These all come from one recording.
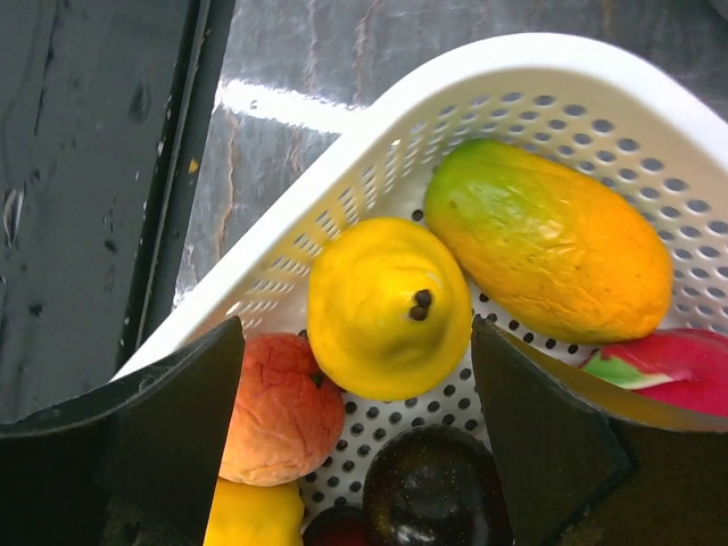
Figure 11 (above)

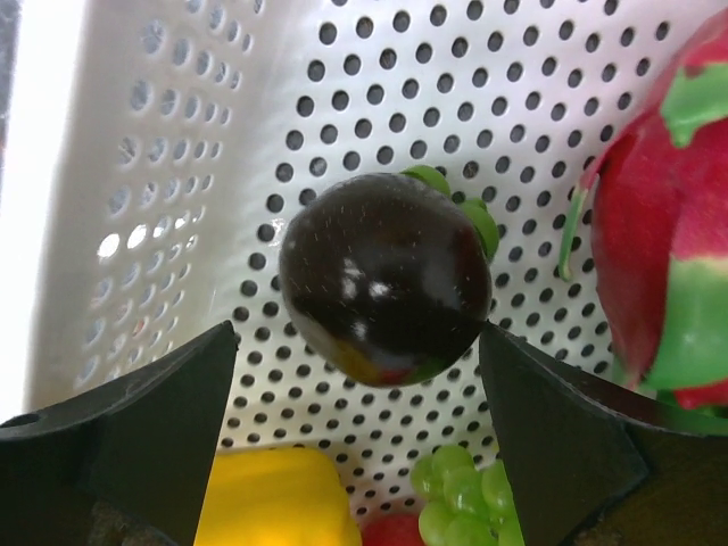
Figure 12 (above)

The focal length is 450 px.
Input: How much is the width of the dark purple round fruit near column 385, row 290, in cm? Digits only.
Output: 5.9
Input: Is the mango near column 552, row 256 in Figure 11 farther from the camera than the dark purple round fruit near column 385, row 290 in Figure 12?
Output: yes
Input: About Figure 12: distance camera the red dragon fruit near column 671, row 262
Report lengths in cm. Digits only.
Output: 10.2
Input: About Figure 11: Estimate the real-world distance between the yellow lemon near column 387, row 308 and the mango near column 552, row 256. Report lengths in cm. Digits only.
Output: 7.0
